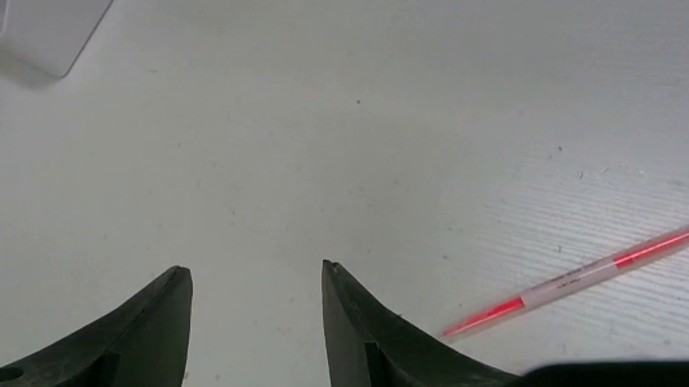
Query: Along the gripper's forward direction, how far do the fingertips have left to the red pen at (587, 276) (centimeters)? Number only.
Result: 6.4
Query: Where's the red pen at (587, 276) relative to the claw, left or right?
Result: right
